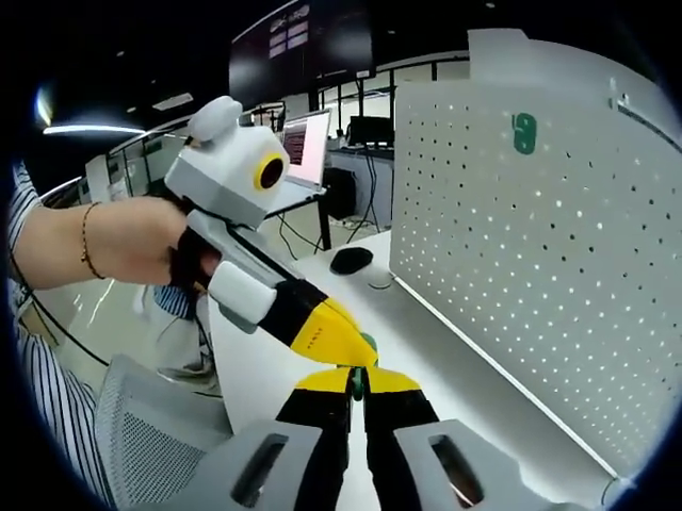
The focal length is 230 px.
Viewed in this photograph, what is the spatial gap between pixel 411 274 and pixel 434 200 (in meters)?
0.155

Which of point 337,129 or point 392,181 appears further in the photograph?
point 337,129

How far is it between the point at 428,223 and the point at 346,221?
7.187 feet

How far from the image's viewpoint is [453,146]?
0.801 ft

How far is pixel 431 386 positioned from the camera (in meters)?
0.268

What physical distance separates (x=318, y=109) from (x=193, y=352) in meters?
0.925

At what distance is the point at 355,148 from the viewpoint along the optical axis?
2.623m

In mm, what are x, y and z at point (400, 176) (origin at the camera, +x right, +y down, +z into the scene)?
(77, -145, 357)

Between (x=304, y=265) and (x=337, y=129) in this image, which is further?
(x=337, y=129)

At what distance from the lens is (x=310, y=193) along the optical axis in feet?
2.002

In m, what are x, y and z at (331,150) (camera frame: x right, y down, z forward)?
(-0.303, -1.482, 2.732)

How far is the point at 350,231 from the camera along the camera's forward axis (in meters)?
2.279

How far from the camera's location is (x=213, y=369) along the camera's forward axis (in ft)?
2.010

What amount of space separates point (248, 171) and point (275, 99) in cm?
61.3

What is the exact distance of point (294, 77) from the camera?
0.434 metres

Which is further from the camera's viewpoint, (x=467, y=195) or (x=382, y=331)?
(x=382, y=331)

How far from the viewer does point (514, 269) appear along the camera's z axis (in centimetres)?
22.3

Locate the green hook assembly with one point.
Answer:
(358, 383)
